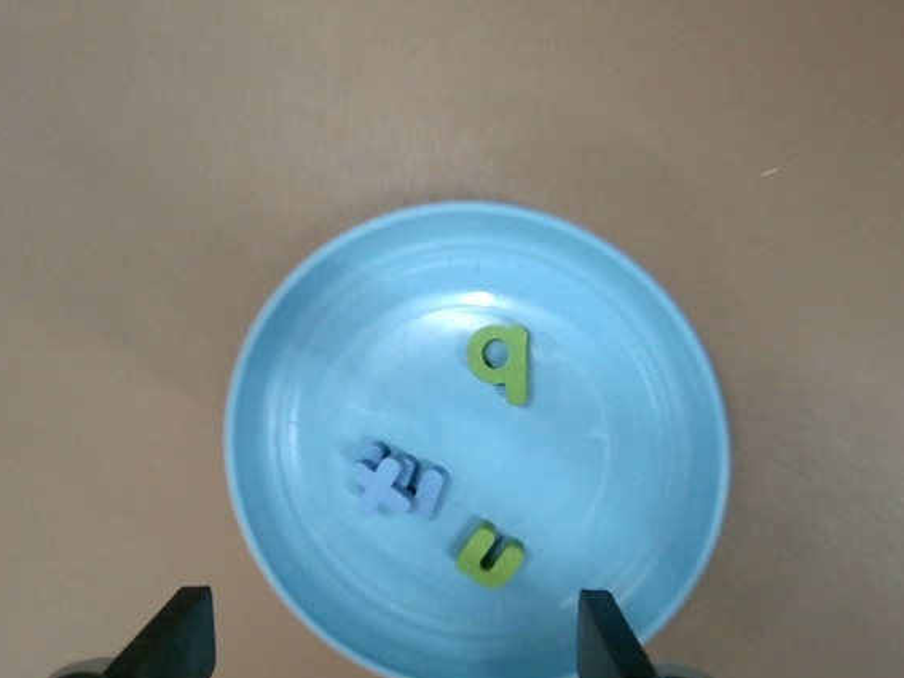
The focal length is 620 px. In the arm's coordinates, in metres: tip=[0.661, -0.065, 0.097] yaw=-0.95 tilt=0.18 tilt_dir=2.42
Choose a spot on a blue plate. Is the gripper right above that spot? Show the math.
Blue plate: pixel (605, 474)
Where the gripper would land: (454, 501)
Error right in the picture ≈ 0.063 m
Error up in the picture ≈ 0.015 m
Picture right, in the arm's axes = (cos(yaw), sin(yaw)) = (cos(-0.95), sin(-0.95)) = (0.582, -0.813)
Picture up, in the arm's axes = (-sin(yaw), cos(yaw)) = (0.813, 0.582)
Move = error right × picture right + error up × picture up = 0.063 × (0.582, -0.813) + 0.015 × (0.813, 0.582) = (0.049, -0.042) m
Goal = tip + move = (0.661, -0.065) + (0.049, -0.042) = (0.710, -0.107) m
Distance to move = √(0.049² + (-0.042)²) = 0.065 m
Lined up (within 0.02 m)? 0.065 ≥ 0.02, so no
